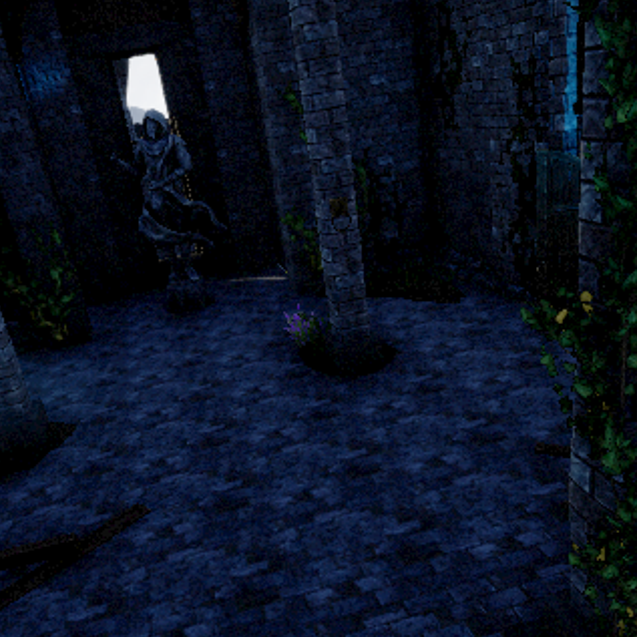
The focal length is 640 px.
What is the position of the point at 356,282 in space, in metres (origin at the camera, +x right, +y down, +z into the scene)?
(0.51, -0.48, 9.28)

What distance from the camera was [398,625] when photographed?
491 cm

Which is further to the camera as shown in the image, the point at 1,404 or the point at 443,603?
the point at 1,404

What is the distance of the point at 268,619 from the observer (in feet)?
16.8

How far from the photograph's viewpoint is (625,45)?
2.92 metres

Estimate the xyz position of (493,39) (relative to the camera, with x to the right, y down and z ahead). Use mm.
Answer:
(2751, -4422, 11018)

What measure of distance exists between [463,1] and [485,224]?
148 inches

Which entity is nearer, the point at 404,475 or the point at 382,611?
the point at 382,611

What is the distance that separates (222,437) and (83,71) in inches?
404

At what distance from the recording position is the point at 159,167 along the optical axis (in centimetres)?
1305

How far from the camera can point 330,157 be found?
342 inches

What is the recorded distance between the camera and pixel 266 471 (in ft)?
24.0

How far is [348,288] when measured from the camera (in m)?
9.27

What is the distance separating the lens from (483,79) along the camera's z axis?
11536mm

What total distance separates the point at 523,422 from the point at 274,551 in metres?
3.42

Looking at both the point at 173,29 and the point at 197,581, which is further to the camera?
the point at 173,29

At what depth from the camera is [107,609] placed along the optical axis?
541 cm

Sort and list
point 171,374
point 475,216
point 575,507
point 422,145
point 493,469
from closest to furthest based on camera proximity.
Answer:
point 575,507 < point 493,469 < point 171,374 < point 475,216 < point 422,145

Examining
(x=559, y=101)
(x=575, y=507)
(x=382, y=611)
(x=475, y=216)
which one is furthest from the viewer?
(x=475, y=216)

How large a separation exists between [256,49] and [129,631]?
1084cm

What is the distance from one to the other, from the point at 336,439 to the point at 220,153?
975 cm

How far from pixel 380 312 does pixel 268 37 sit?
549cm

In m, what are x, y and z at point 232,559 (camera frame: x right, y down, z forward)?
(-0.83, 2.30, 5.88)
